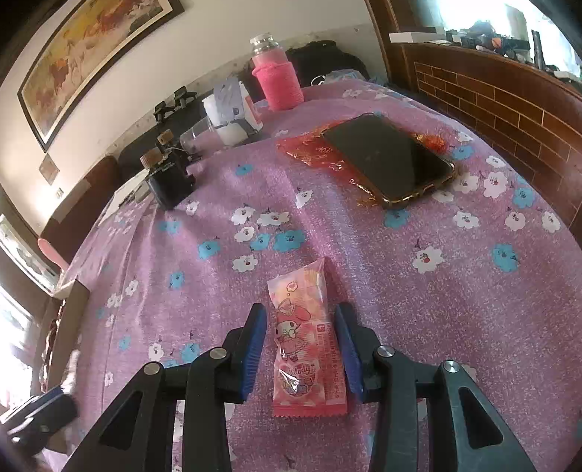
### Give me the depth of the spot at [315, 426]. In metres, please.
Its depth is about 0.083 m.

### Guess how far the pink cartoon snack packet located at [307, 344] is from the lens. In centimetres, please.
That's 10.7 cm.

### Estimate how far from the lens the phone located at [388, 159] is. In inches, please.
About 7.2 in from the camera.

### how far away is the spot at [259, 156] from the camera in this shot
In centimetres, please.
28.3 cm or so.

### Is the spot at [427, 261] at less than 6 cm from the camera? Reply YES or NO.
NO

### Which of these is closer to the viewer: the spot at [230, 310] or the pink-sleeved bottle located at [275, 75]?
The nearer one is the spot at [230, 310].

